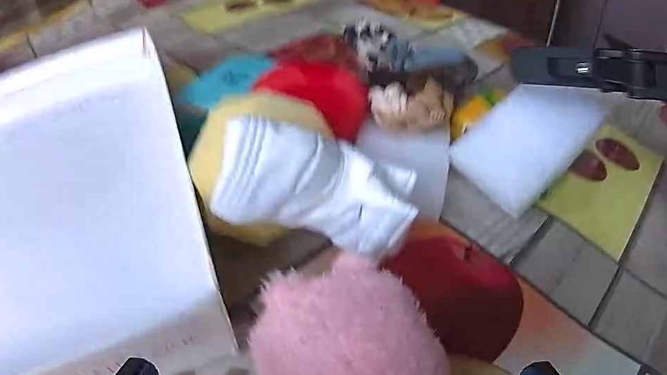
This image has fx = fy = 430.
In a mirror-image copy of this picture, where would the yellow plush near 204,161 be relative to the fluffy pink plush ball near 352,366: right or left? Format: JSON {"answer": "right"}
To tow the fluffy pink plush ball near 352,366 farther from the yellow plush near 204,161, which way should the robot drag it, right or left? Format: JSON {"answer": "right"}
